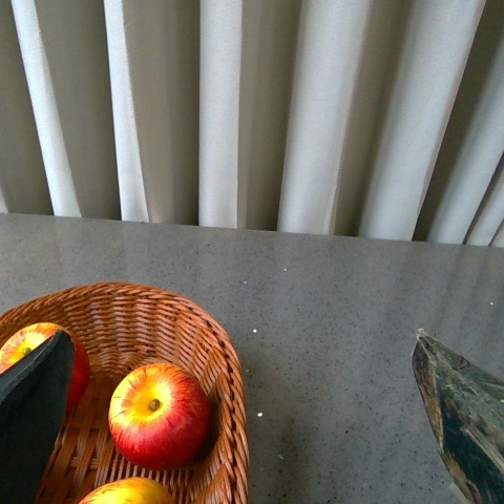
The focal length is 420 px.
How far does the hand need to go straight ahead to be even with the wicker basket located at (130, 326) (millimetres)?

246 millimetres

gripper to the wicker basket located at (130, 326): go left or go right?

left

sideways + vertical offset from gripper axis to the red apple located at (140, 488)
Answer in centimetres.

4.2 centimetres left and 15.5 centimetres down

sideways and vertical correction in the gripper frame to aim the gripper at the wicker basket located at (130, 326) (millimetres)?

78 millimetres left and 195 millimetres down

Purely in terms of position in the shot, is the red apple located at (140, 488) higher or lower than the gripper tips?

lower

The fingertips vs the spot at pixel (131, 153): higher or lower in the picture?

lower

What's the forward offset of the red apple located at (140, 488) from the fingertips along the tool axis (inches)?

2.2 inches

